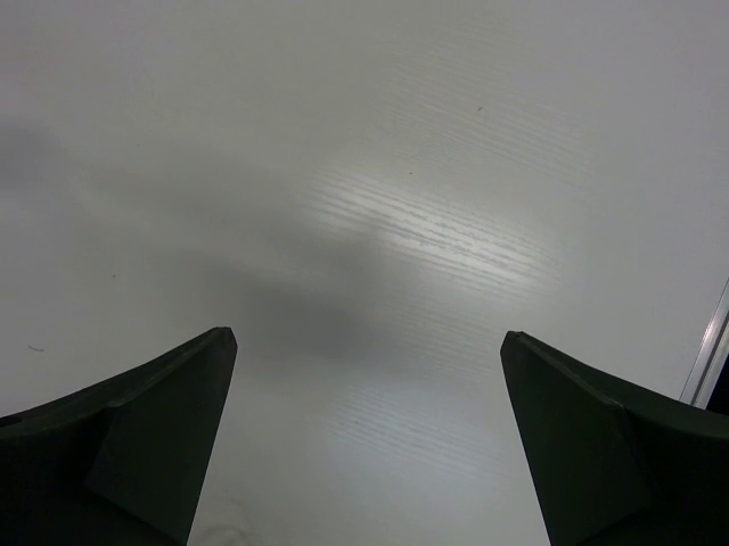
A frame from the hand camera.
Query: Depth estimate for the spot at pixel x=419, y=336, please. A rough figure will do.
Result: 31 cm
Query: which is deeper the spot at pixel x=132, y=382 or the spot at pixel x=606, y=34
Result: The spot at pixel x=606, y=34
Query: What is the depth value of the spot at pixel x=44, y=271? A rough figure will do.
Result: 30 cm
